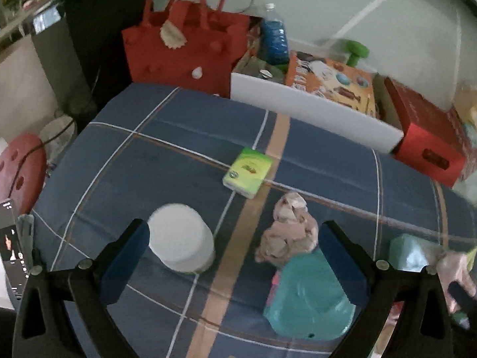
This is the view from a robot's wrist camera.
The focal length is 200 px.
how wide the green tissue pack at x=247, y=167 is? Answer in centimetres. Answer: 4.9cm
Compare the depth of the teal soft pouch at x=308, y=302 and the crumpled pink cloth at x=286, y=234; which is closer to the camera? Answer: The teal soft pouch
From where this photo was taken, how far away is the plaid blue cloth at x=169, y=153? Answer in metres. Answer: 0.307m
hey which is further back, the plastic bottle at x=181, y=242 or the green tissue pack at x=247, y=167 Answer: The green tissue pack
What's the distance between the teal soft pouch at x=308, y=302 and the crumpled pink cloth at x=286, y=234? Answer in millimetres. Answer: 96mm
